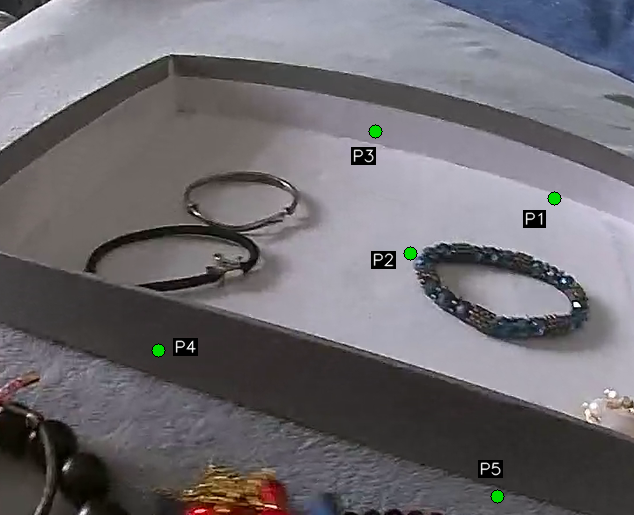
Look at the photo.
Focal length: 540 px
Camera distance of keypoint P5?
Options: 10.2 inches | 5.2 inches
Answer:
5.2 inches
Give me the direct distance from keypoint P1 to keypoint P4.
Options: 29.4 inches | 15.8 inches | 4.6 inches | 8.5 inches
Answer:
8.5 inches
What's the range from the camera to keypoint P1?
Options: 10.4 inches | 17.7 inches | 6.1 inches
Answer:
10.4 inches
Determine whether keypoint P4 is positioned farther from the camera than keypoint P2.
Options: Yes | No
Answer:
No
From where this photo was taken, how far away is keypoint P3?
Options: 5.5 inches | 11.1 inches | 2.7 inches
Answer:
11.1 inches
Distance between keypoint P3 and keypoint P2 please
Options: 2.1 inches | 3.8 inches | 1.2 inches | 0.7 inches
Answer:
3.8 inches
